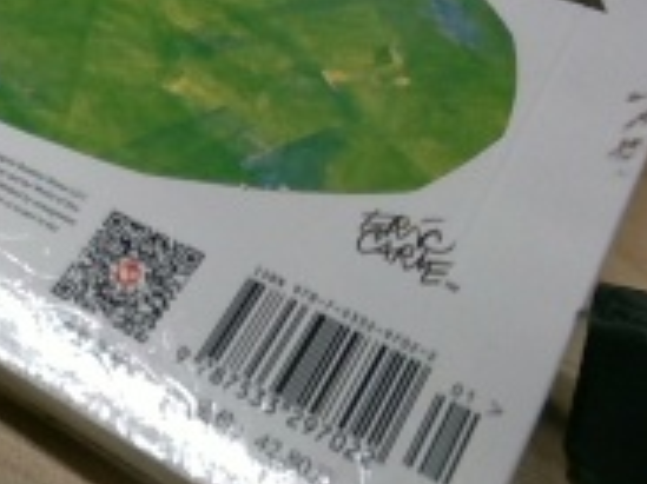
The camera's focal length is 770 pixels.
I need to know which of the spot at column 634, row 227 and the spot at column 164, row 340 is farther from the camera.
Answer: spot at column 634, row 227
distance from camera to the spot at column 588, row 128 (centimeters)? Round it. Number only.
Answer: 11
how far away is the spot at column 72, row 181 from the camera in this shot
Report lengths in centimeters. Round it. Number only.
Answer: 10
What's the distance from my viewpoint to the spot at column 111, row 118 (centimeters)? Round it. Number only.
Answer: 11
What's the depth to the spot at column 397, row 210 (centimeters)? Round it. Number only.
Answer: 9
please estimate depth for the spot at column 153, row 19
Report lengths in centimeters. Round it. Number only.
Answer: 12
